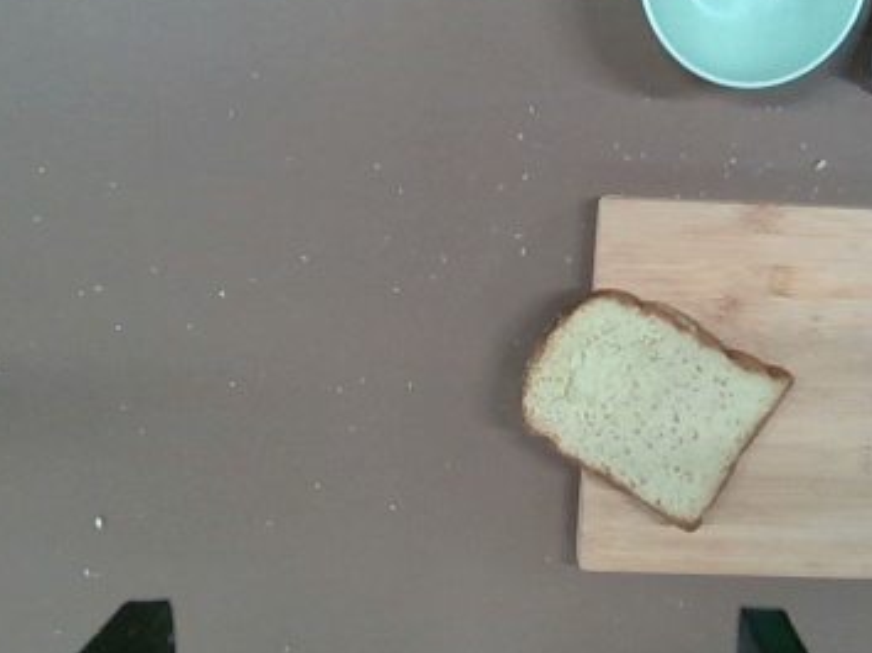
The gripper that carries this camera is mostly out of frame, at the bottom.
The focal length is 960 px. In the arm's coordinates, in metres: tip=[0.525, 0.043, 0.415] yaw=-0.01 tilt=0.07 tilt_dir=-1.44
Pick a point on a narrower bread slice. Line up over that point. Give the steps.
Narrower bread slice: at (634, 390)
Where the gripper would land: (495, 251)
Offset right in the picture: about 0.081 m
Offset up in the picture: about -0.078 m
Picture right, in the arm's axes = (cos(yaw), sin(yaw)) = (cos(-0.01), sin(-0.01)) = (1.000, -0.010)
Picture up, in the arm's axes = (-sin(yaw), cos(yaw)) = (0.010, 1.000)
Move = offset right * picture right + offset up * picture up = 0.081 * (1.000, -0.010) + (-0.078) * (0.010, 1.000) = (0.080, -0.079) m
Goal = tip + move = (0.525, 0.043) + (0.080, -0.079) = (0.605, -0.036) m
Distance to move = sqrt(0.080^2 + (-0.079)^2) = 0.112 m
Lined up already (within 0.02 m)? 0.112 >= 0.02, so no
